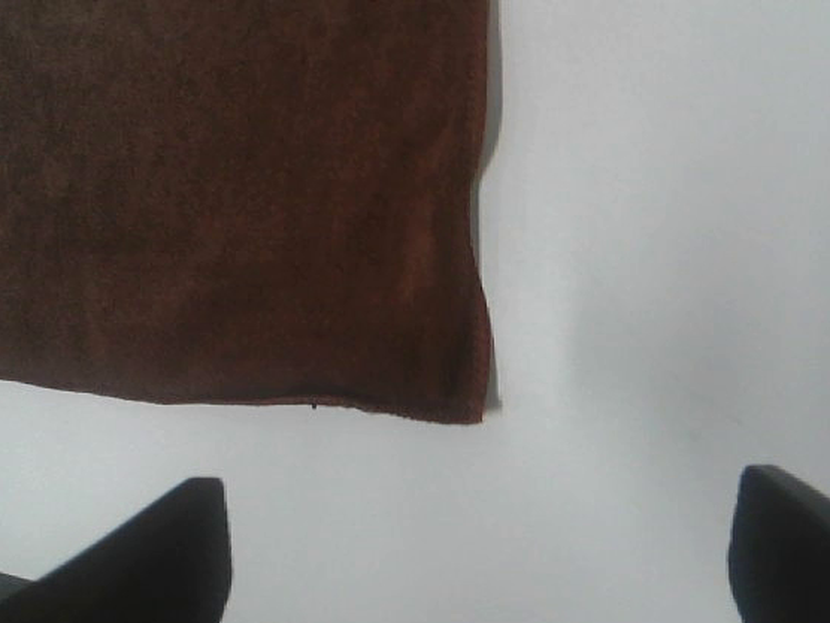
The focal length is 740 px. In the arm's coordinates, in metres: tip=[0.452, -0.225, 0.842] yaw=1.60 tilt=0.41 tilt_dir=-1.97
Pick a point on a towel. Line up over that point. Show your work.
Towel: pixel (236, 194)
Going straight down, the gripper lands at: (597, 380)
Offset right in the picture ≈ -0.119 m
Offset up in the picture ≈ 0.049 m
Picture right, in the arm's axes = (cos(yaw), sin(yaw)) = (cos(1.60), sin(1.60)) = (-0.029, 1.000)
Picture up, in the arm's axes = (-sin(yaw), cos(yaw)) = (-1.000, -0.029)
Move = offset right × picture right + offset up × picture up = -0.119 × (-0.029, 1.000) + 0.049 × (-1.000, -0.029) = (-0.046, -0.120) m
Goal = tip + move = (0.452, -0.225) + (-0.046, -0.120) = (0.406, -0.345) m
Length of the move = √((-0.046)² + (-0.120)²) = 0.129 m
Already lined up (within 0.02 m)? 0.129 ≥ 0.02, so no
